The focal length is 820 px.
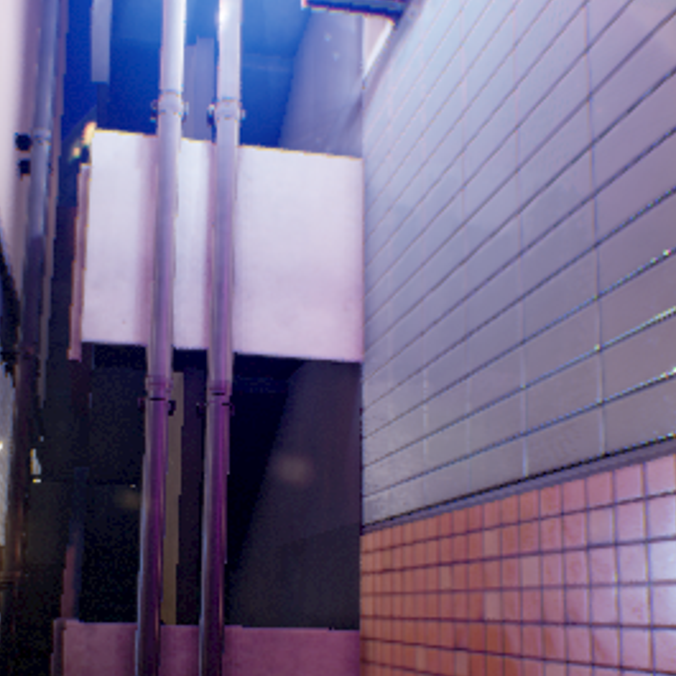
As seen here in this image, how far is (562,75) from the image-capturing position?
5.21m

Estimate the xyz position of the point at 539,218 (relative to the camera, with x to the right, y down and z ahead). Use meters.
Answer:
(1.11, -0.63, 5.22)

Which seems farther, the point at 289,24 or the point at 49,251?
the point at 49,251

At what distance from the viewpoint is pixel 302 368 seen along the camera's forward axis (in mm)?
10214

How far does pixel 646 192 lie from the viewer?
4.31m

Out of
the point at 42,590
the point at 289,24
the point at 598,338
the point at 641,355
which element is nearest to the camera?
the point at 641,355

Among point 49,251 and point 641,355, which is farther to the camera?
point 49,251

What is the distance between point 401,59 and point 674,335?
4.74 m

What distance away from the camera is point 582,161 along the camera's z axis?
4.87m

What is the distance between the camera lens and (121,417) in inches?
651

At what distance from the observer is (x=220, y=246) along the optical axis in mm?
7527

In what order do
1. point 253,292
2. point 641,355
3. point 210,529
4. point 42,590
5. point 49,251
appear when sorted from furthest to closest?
point 49,251, point 42,590, point 253,292, point 210,529, point 641,355

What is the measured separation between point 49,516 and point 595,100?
11.1 m

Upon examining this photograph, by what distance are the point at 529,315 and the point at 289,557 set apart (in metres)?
5.76

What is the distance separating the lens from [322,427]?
9077mm

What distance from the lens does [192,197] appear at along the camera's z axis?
26.5ft

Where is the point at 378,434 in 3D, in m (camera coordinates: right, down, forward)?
(0.32, 0.91, 7.36)

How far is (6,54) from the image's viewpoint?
8292 mm

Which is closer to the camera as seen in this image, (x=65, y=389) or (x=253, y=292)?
(x=253, y=292)

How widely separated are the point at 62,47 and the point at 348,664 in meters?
14.7

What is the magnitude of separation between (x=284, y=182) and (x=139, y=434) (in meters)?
9.54

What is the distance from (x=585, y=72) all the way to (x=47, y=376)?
46.5 ft

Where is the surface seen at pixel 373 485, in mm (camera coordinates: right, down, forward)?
(281, 1362, 7335)
